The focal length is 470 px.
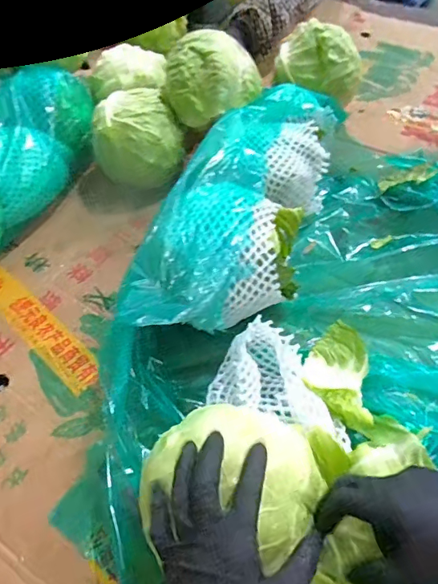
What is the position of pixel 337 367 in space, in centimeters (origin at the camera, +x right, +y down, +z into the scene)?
(13.8, 8.9, 54.6)

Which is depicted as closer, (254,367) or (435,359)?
(254,367)

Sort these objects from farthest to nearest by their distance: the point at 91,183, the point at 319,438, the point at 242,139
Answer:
the point at 91,183
the point at 242,139
the point at 319,438

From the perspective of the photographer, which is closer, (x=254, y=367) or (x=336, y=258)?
(x=254, y=367)

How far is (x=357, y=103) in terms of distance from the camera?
2.948 feet

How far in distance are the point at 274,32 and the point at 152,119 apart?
1.295 ft

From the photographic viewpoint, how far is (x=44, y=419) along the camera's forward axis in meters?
0.54

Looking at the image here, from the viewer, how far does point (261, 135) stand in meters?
0.62

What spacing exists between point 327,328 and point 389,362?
0.271 ft

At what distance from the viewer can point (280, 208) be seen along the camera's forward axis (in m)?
0.55

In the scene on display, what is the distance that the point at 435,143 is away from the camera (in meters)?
0.81

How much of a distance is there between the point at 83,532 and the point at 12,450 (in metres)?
0.13

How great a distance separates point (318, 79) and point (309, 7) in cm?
29.4

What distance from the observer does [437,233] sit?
2.168 ft

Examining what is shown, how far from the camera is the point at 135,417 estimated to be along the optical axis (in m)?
0.52

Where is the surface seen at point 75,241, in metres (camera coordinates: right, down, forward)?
(-0.215, -0.076, 0.697)

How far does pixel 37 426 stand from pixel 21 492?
0.236 ft

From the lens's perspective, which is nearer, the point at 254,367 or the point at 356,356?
the point at 254,367

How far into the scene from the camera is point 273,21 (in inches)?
35.36

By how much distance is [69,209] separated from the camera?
73.1cm

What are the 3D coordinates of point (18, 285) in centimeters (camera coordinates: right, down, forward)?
(-27.9, -0.9, 65.0)

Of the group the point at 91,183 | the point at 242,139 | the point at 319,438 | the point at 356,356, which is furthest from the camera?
the point at 91,183

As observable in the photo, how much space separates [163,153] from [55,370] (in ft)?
1.15
